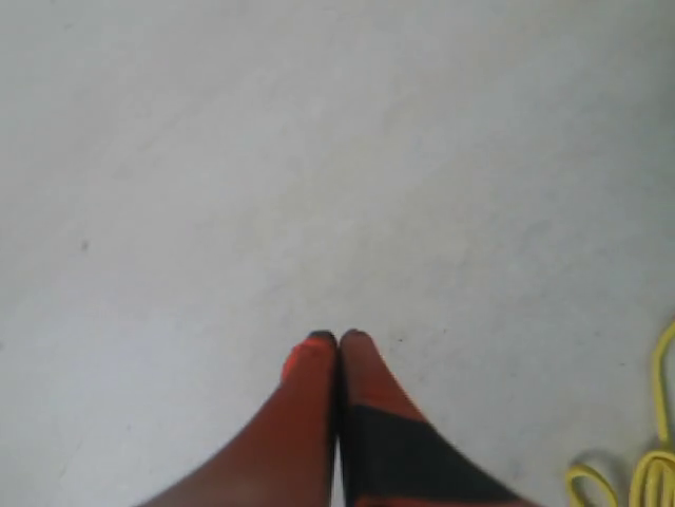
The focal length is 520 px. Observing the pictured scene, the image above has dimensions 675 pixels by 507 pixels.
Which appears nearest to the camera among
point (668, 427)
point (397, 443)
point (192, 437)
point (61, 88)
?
point (397, 443)

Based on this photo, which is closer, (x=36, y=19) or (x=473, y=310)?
(x=473, y=310)

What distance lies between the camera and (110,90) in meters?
0.322

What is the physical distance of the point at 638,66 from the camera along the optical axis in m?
0.280

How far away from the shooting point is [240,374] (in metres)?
0.298

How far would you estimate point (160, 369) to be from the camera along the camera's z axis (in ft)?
1.000

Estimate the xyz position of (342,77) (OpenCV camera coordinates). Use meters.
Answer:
(0.004, -0.088, 0.302)

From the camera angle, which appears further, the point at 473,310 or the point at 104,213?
the point at 104,213

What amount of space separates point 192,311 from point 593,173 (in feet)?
0.773

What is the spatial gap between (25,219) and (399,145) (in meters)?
0.233

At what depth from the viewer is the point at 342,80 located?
0.302 m

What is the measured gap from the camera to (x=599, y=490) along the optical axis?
26.8 centimetres

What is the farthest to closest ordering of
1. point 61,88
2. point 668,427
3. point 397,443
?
point 61,88, point 668,427, point 397,443

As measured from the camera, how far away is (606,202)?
0.910 ft

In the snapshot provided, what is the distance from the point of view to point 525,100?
28.7 cm

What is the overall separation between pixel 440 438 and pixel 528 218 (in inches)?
8.98

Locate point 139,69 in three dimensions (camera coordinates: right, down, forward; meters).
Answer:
(-0.120, -0.098, 0.320)

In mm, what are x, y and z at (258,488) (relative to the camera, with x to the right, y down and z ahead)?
(-9, 30, 61)

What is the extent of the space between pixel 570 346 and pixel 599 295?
0.031 metres

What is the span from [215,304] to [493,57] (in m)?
0.211

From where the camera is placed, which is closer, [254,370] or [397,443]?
[397,443]

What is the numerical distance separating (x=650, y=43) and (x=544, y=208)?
0.103 m

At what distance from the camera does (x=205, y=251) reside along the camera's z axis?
0.306m
